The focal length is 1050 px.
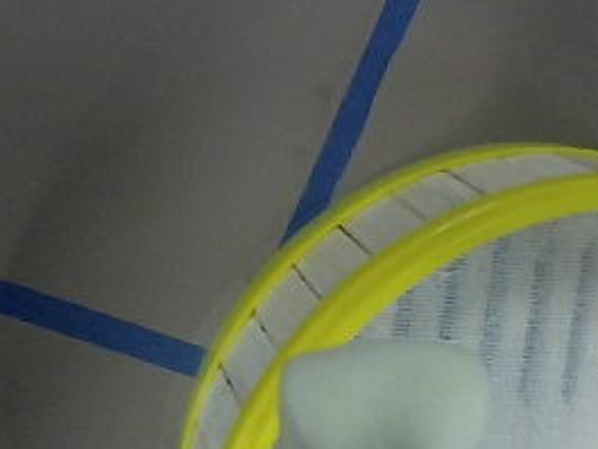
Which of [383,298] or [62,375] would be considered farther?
[62,375]

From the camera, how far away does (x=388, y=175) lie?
32.5 centimetres

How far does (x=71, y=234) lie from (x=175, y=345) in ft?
0.156

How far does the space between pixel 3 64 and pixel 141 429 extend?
0.119 meters

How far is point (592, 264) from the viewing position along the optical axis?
312 mm

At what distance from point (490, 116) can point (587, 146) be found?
0.116ft

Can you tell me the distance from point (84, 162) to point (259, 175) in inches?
2.05

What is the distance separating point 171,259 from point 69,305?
3.3cm

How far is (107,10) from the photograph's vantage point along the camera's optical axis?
0.984ft

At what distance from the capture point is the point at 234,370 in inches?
11.67

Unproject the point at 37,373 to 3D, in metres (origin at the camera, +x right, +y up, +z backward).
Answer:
(-0.079, -0.044, -0.320)

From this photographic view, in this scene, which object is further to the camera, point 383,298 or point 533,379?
point 533,379

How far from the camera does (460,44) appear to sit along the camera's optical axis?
323 millimetres

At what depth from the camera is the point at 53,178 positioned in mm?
308

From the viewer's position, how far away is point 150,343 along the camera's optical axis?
1.067ft

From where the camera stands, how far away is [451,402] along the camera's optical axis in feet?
0.531

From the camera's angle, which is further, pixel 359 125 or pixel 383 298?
pixel 359 125

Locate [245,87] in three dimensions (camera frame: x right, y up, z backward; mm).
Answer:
(-16, 41, -313)

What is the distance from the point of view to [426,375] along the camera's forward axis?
0.166 meters

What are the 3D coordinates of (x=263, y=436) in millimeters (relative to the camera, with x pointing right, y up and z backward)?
(-9, -53, -266)

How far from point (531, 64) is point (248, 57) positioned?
3.56 inches
